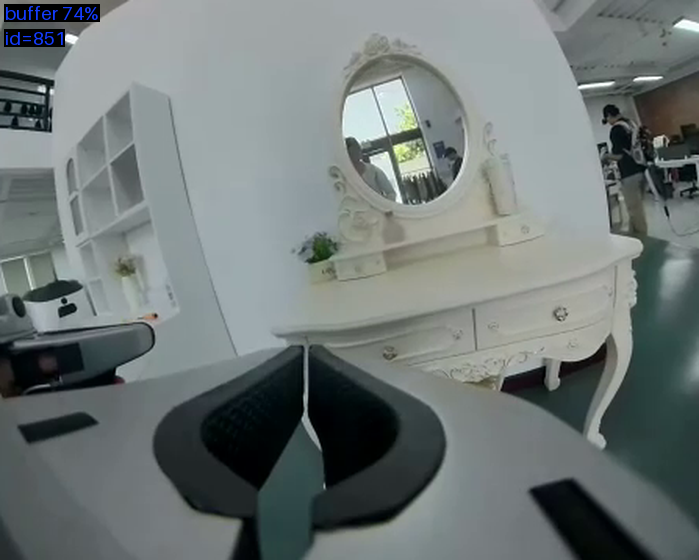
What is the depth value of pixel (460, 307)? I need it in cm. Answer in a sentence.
The camera sees pixel (460, 307) at a depth of 50.5 centimeters.

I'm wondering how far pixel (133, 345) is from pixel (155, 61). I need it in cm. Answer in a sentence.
Pixel (155, 61) and pixel (133, 345) sit about 170.0 centimeters from each other.

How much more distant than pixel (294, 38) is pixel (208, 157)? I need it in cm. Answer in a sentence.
Seen from the camera, pixel (208, 157) lies further off than pixel (294, 38) by about 23.8 centimeters.

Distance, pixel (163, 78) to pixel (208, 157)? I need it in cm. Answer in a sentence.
The vector from pixel (163, 78) to pixel (208, 157) has a length of 63.8 centimeters.

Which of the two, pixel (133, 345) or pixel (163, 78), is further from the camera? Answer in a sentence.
Depth comparison of pixel (133, 345) and pixel (163, 78): the farther is pixel (163, 78).

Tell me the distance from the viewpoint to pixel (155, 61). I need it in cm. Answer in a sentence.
From the lens, pixel (155, 61) is about 71.1 centimeters away.

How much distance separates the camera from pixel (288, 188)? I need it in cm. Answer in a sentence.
The range from the camera to pixel (288, 188) is 88.3 centimeters.

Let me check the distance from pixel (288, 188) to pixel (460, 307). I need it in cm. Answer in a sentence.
The real-world distance between pixel (288, 188) and pixel (460, 307) is approximately 74.9 centimeters.

